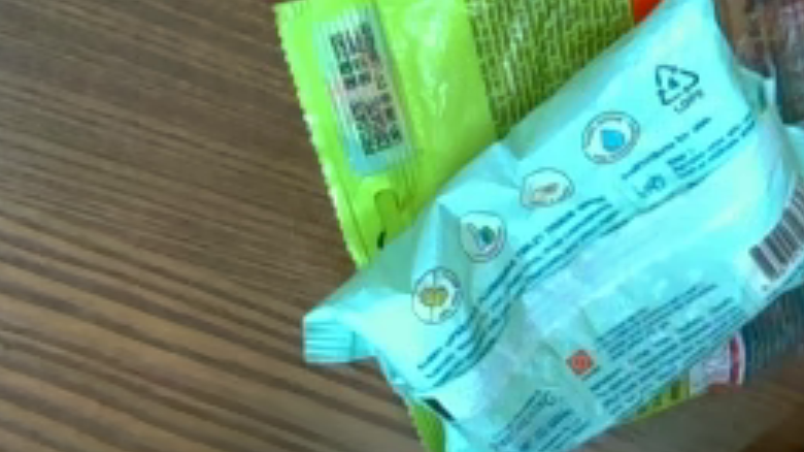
Q: How big is the pale green packet near (629, 224) along its longest side, in meters? Leave out the unit.
A: 0.106
Q: The pale green packet near (629, 224) is how far from the camera, in meters? Leave out the unit.
A: 0.226
